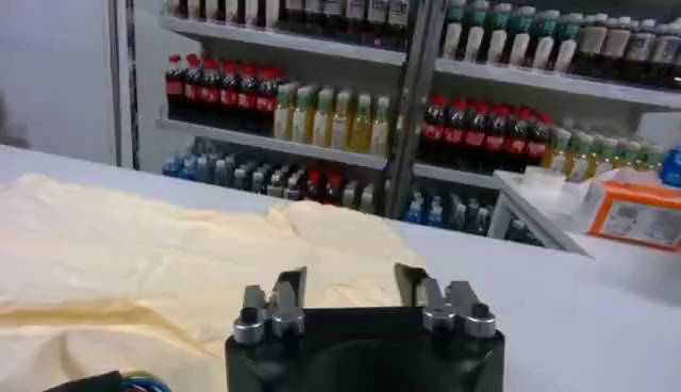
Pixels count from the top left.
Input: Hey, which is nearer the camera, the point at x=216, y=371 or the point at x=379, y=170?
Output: the point at x=216, y=371
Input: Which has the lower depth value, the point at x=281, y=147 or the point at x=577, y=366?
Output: the point at x=577, y=366
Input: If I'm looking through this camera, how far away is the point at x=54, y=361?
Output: about 0.224 m
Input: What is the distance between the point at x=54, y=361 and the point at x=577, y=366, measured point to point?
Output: about 0.392 m
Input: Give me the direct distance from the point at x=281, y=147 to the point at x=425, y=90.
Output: about 0.540 m
